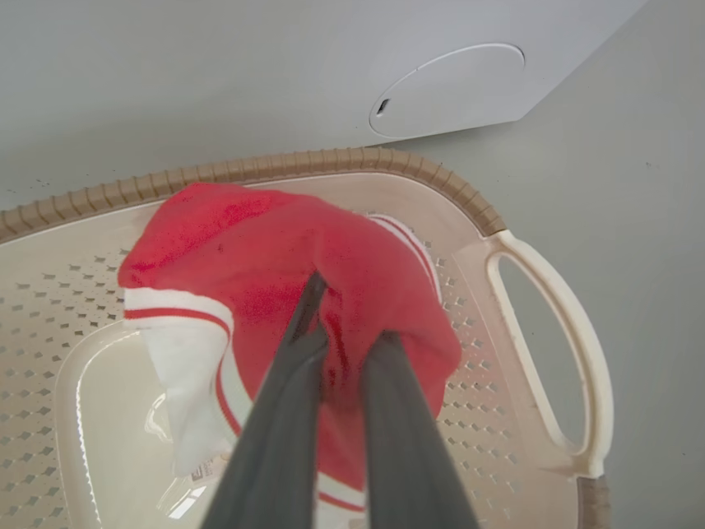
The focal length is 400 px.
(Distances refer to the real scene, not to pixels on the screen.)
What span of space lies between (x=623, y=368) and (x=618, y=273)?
3.37 inches

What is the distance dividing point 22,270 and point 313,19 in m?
0.184

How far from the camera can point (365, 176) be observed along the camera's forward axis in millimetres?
206

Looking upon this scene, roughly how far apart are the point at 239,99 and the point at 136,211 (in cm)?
9.3

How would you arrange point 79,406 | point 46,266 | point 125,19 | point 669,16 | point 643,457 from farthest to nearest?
1. point 669,16
2. point 643,457
3. point 79,406
4. point 46,266
5. point 125,19

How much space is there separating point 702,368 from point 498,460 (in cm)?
27.3

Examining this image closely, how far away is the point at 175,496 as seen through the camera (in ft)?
0.906

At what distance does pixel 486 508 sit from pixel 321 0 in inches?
10.83

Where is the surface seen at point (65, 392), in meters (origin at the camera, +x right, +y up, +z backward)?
(-0.192, -0.086, -0.268)

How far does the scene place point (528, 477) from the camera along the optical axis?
0.211 meters

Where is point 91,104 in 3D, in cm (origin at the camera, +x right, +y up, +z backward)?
(-13.5, 8.3, -20.4)

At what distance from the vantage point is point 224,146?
28.3cm

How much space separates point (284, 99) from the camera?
0.245 metres

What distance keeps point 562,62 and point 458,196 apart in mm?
168

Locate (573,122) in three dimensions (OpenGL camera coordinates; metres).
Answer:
(0.220, 0.141, -0.399)

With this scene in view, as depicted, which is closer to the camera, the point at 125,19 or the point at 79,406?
the point at 125,19

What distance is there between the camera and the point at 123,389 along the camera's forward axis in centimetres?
28.4

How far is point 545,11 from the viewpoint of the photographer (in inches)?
8.85

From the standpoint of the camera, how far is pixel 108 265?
0.719 feet

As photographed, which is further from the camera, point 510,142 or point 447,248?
point 510,142

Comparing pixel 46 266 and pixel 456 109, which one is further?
pixel 456 109

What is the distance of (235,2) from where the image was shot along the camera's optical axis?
166 millimetres

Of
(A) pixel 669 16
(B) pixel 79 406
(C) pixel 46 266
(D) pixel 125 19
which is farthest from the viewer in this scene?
(A) pixel 669 16
